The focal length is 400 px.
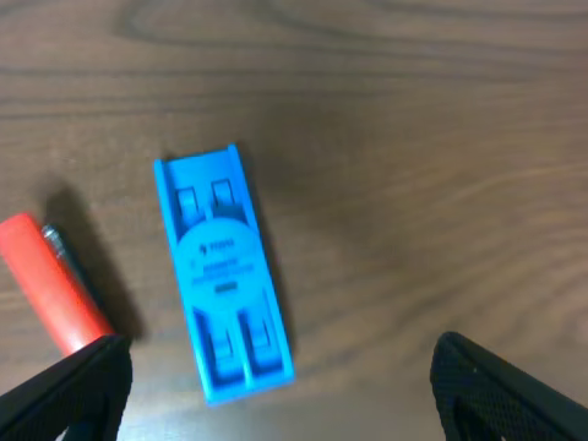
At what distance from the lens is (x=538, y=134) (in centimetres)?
29.8

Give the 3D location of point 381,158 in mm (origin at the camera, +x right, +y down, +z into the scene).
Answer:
(60, -43, 276)

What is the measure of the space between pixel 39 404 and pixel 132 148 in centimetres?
21.1

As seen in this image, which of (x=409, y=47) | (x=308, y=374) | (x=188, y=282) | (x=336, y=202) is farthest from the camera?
(x=409, y=47)

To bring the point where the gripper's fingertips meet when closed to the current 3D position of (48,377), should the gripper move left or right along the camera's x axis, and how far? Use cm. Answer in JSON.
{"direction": "left", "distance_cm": 4.2}

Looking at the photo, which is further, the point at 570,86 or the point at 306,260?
the point at 570,86

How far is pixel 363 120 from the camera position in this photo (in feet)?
0.913

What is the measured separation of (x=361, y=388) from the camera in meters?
0.250

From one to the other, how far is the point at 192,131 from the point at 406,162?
0.480 ft

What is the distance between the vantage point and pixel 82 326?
0.652 feet

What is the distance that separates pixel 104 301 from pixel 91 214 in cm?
5.4

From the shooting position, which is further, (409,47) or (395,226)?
(409,47)

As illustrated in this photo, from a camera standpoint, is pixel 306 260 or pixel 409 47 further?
pixel 409 47

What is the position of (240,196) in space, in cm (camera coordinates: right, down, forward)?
(-3.2, -1.4, 23.4)

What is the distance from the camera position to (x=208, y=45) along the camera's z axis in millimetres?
269

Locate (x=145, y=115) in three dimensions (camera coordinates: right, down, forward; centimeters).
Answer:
(-9.7, -6.8, 25.5)

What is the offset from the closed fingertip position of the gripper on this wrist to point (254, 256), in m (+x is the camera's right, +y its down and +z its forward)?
(-0.019, -0.014, 0.129)

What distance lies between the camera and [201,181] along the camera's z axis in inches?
9.40

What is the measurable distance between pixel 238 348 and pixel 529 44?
1.015 feet

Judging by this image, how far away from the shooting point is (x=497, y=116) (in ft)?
0.969

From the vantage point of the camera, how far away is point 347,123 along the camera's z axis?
27.6 cm

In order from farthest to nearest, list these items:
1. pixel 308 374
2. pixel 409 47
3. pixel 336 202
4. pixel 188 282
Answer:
pixel 409 47
pixel 336 202
pixel 308 374
pixel 188 282

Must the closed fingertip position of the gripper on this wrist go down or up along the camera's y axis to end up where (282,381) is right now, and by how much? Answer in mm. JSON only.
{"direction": "down", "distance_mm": 56}

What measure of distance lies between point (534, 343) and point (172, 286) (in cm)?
24.2

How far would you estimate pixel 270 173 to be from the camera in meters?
0.262

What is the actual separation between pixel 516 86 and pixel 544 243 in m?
0.118

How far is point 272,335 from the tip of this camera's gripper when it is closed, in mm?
133
